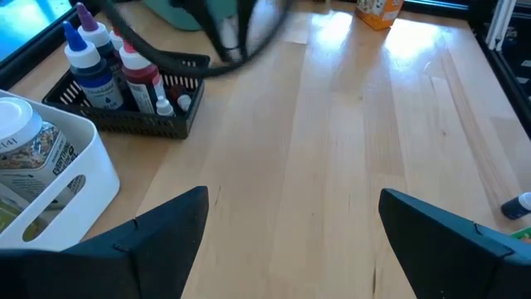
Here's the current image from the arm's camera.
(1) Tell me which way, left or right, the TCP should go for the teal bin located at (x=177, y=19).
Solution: left
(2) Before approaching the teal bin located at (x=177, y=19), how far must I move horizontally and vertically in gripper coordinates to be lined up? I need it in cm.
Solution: 16.3 cm to the left, 11.1 cm up
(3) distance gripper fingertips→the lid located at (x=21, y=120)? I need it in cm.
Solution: 20.6 cm
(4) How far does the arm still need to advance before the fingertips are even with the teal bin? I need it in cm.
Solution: 39.9 cm
